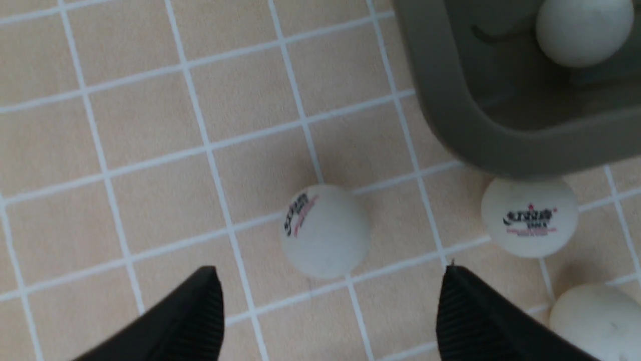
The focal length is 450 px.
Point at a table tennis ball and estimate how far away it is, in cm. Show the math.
Position in the image: (326, 238)
Opposite edges: (325, 185), (325, 278)
Size in pixels = 278 - 185 = 93 px
Physical size ~ 3.9 cm
Distance from the camera = focal length * physical size / size in pixels = 450 * 3.9 / 93 = 18.9 cm
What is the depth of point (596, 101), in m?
0.206
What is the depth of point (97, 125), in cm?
21.3
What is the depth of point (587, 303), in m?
0.198
